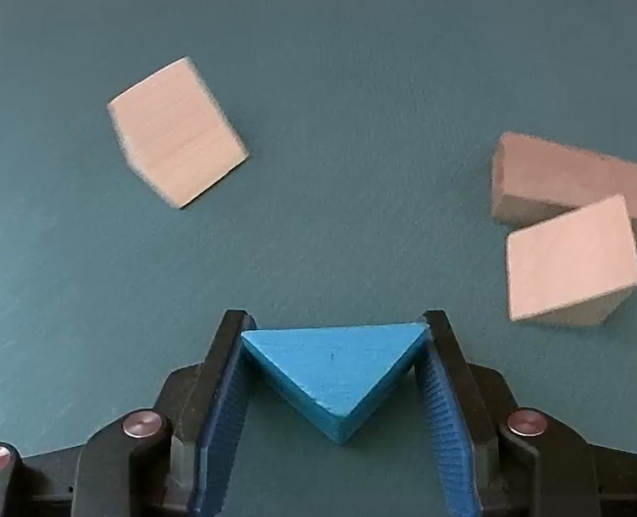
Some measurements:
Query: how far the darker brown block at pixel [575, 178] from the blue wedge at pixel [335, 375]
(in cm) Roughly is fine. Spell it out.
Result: eleven centimetres
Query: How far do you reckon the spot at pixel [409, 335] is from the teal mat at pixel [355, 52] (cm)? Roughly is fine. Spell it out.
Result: fourteen centimetres
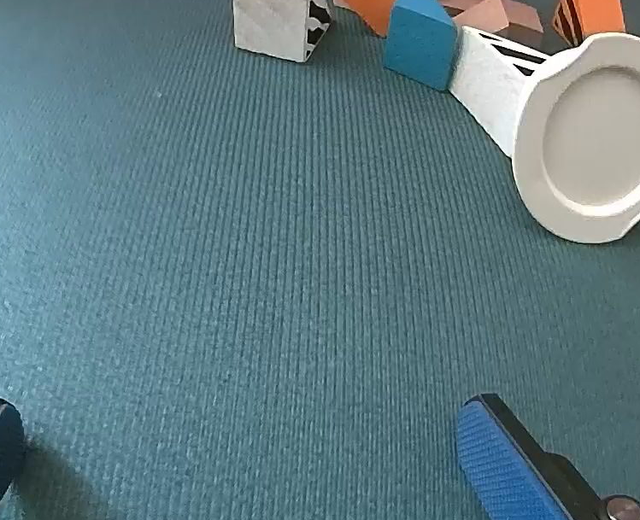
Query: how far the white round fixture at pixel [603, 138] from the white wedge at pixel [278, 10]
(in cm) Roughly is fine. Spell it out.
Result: thirteen centimetres
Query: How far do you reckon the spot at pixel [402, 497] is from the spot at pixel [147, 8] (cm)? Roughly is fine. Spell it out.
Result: twenty-three centimetres
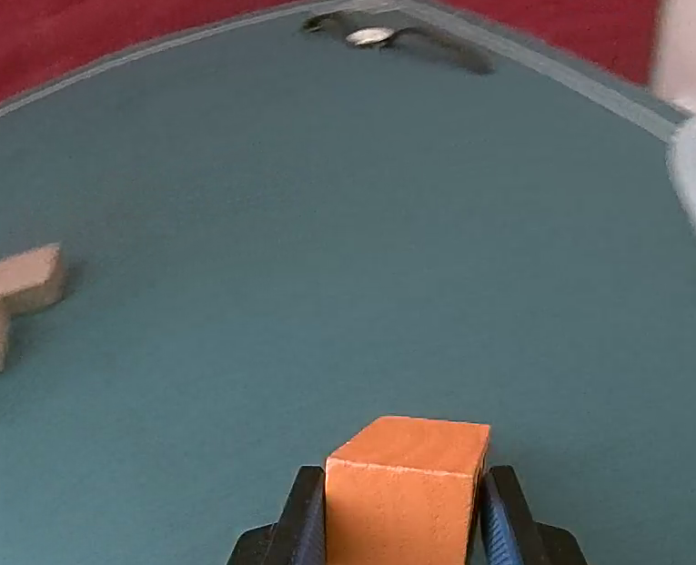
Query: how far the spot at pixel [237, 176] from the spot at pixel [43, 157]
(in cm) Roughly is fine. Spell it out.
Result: sixteen centimetres
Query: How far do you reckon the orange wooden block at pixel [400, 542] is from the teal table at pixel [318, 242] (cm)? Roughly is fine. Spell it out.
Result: fifteen centimetres
